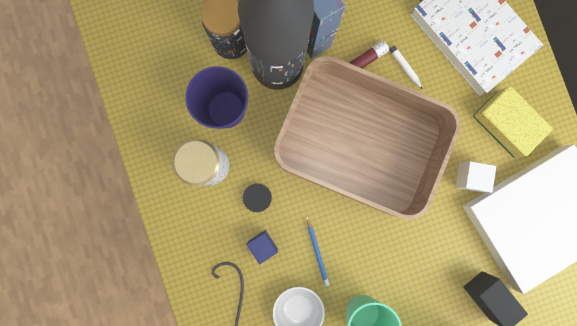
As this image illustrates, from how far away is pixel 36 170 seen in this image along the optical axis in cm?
136.8

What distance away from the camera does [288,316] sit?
707 mm

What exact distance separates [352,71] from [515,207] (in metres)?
0.341

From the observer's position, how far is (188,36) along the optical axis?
28.76 inches

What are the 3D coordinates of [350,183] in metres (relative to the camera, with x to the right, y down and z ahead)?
(0.102, 0.033, 0.720)

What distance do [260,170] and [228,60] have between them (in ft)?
0.640

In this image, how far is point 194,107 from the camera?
64.6 centimetres

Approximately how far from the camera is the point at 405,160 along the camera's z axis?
0.724 meters

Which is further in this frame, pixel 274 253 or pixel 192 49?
pixel 192 49

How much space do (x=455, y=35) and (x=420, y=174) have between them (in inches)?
9.25

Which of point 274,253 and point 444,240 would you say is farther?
point 444,240

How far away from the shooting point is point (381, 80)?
0.656m

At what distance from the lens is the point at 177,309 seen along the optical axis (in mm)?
709

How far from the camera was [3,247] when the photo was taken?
1355 mm

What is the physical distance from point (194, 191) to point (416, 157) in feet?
1.227

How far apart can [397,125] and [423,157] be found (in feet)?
0.228

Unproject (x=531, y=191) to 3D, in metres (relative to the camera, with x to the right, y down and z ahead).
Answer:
(0.389, 0.046, 0.695)

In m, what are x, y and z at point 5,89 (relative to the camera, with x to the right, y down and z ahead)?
(-0.900, -0.235, 1.378)

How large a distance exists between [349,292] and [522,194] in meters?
0.321

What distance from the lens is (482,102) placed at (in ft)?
2.407
